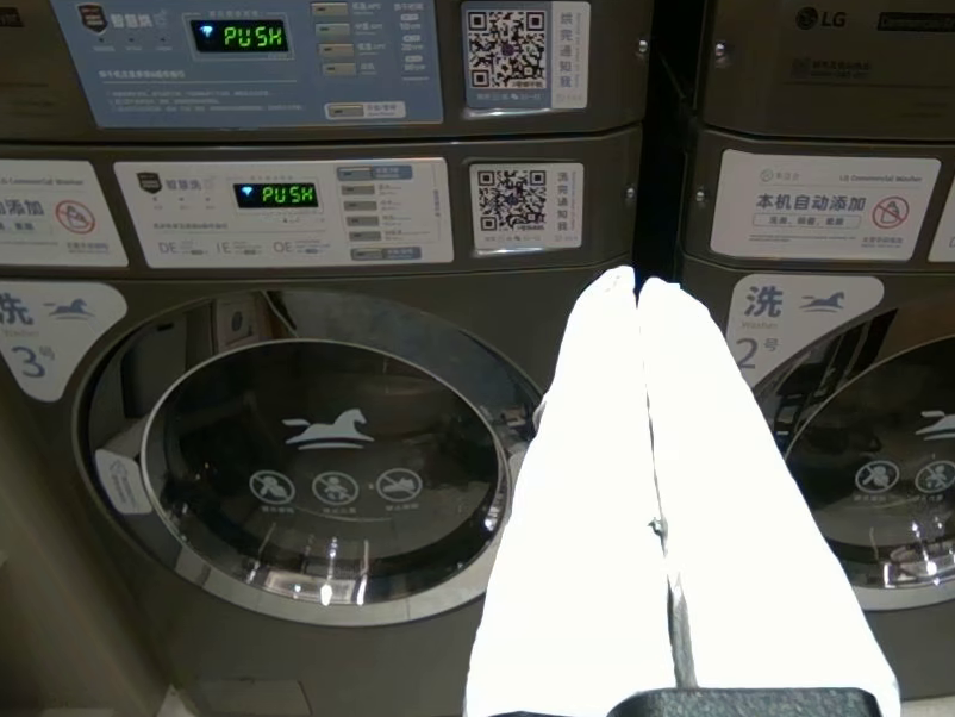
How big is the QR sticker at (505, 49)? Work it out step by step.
Real size ≈ 6.2 cm
Endpoints: (468, 49), (547, 49)
Size in pixels = 547 − 468 = 79 px
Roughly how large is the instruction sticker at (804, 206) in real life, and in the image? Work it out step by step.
Real size ≈ 19.2 cm
Endpoints: (716, 203), (924, 212)
Size in pixels = √((924 − 716)² + (212 − 203)²) = 208 px
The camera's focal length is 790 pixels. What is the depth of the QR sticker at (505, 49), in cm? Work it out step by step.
Distance from the camera = focal length × real size / size in pixels = 790 × 6.2 / 79 = 62.0 cm
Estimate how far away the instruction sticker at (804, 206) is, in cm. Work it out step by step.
Distance from the camera = focal length × real size / size in pixels = 790 × 19.2 / 208 = 72.9 cm
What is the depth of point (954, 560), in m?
1.076
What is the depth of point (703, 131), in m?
0.696
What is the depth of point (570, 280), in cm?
76.5
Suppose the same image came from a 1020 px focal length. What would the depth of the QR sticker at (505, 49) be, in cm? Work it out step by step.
Distance from the camera = focal length × real size / size in pixels = 1020 × 6.2 / 79 = 80.1 cm
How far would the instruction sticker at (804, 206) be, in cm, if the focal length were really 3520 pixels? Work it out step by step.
Distance from the camera = focal length × real size / size in pixels = 3520 × 19.2 / 208 = 324.9 cm
